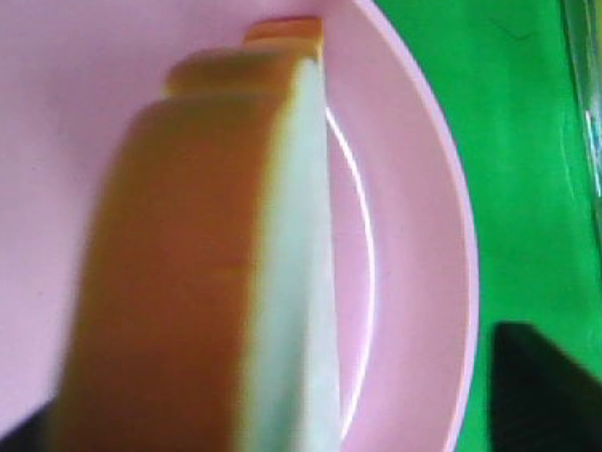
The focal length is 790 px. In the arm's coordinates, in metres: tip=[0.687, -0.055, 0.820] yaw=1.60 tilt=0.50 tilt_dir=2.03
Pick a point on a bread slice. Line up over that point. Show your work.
Bread slice: pixel (191, 355)
Spot straight below the gripper: (167, 254)
Error right in the image ~ -0.034 m, after correcting for the viewing angle (in raw pixels, the point is right of the landing spot)
Error up in the image ~ 0.025 m, after correcting for the viewing angle (in raw pixels, the point is below the landing spot)
Image right, in the arm's axes = (cos(yaw), sin(yaw)) = (cos(1.60), sin(1.60)) = (-0.029, 1.000)
Image up, in the arm's axes = (-sin(yaw), cos(yaw)) = (-1.000, -0.029)
Move = error right * image right + error up * image up = -0.034 * (-0.029, 1.000) + 0.025 * (-1.000, -0.029) = (-0.024, -0.035) m
Target = tip + move = (0.687, -0.055) + (-0.024, -0.035) = (0.663, -0.090) m
Distance to move = sqrt((-0.024)**2 + (-0.035)**2) = 0.042 m
Already lined up (within 0.02 m)? 0.042 >= 0.02, so no
